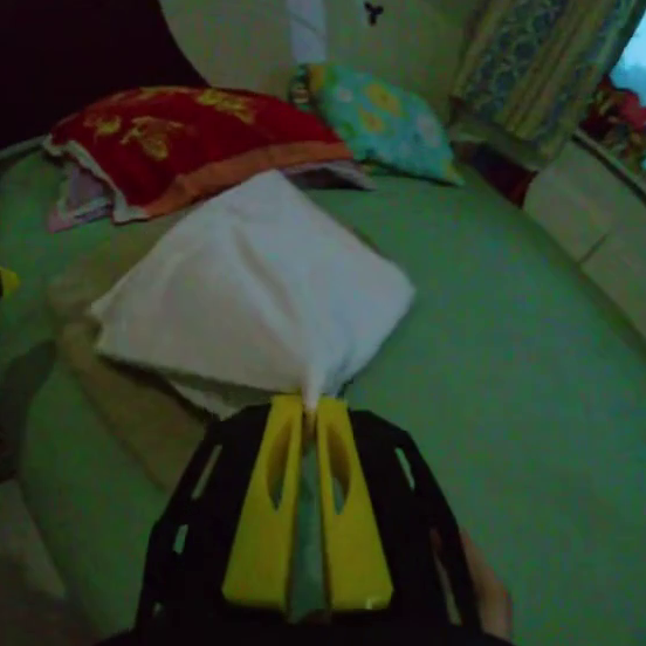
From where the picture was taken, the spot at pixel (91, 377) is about 14.1 inches away.
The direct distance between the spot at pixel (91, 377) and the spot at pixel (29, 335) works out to 6.8 inches.
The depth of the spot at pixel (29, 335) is 15.6 inches.
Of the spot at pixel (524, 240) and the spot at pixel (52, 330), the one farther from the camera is the spot at pixel (524, 240).
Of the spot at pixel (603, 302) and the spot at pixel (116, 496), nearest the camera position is the spot at pixel (116, 496).
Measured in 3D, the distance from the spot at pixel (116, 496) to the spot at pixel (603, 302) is 80.9 inches.
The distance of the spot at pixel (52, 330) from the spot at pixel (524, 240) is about 66.4 inches.
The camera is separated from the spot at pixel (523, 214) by 70.8 inches.
